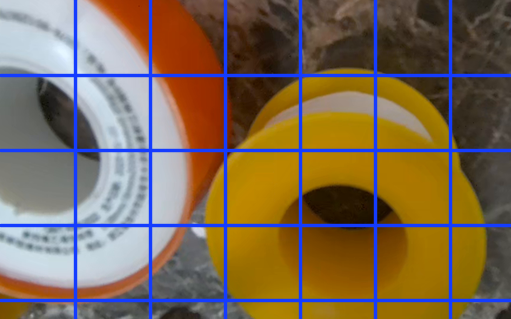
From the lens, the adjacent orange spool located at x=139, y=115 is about 84mm away.
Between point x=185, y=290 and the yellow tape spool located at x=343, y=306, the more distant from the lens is point x=185, y=290.
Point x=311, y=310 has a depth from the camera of 93mm.
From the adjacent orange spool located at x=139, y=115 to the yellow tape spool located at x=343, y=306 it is 57mm.
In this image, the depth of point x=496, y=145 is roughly 90mm.
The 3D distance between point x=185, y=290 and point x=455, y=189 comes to 92mm.
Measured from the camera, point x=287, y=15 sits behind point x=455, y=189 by 20mm.
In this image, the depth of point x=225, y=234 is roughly 90mm.
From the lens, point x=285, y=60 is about 95mm away.
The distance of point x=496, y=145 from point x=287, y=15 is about 60mm.
